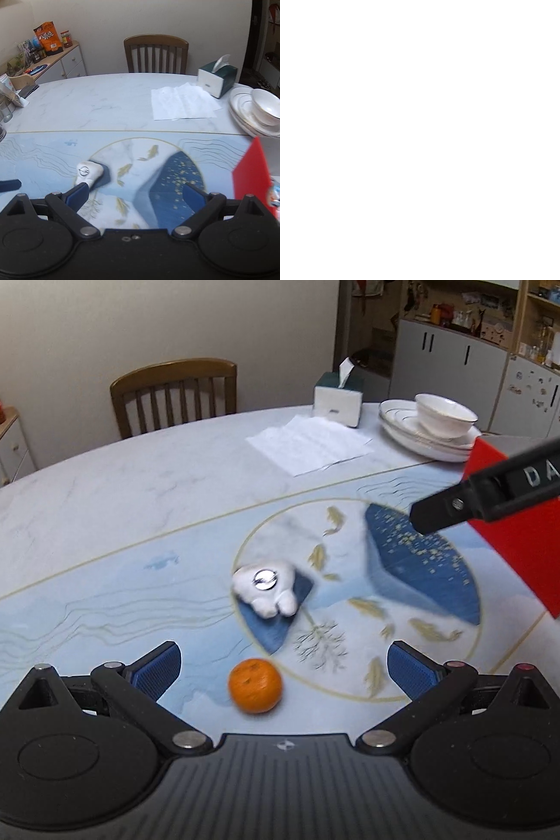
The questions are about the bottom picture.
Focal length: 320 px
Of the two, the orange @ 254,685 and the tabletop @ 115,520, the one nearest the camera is the orange.
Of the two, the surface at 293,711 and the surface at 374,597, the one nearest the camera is the surface at 293,711.
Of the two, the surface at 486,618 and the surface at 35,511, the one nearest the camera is the surface at 486,618.
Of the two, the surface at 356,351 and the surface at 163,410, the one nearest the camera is the surface at 163,410.
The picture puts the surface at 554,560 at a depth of 9.6 inches.
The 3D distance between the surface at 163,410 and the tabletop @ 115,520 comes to 34.9 inches.
